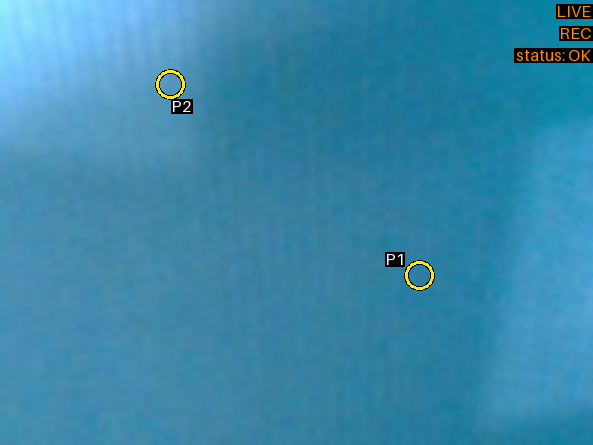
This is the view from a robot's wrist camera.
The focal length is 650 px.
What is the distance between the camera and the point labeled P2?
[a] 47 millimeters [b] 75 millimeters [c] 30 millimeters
[a]
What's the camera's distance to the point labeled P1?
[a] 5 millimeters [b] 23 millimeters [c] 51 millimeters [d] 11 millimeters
[c]
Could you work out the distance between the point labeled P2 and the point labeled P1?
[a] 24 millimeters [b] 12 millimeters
[a]
